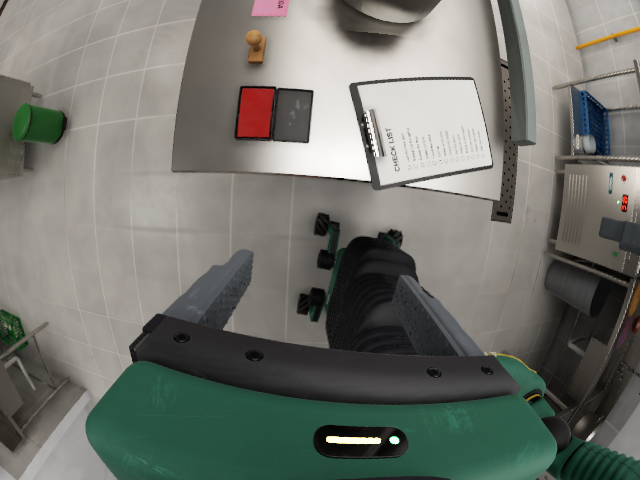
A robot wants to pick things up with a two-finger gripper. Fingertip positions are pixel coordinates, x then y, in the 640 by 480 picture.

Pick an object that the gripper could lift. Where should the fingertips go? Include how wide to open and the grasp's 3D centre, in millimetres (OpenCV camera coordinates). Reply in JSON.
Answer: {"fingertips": [[242, 47], [268, 39]], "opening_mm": 51, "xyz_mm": [-121, -369, 395]}

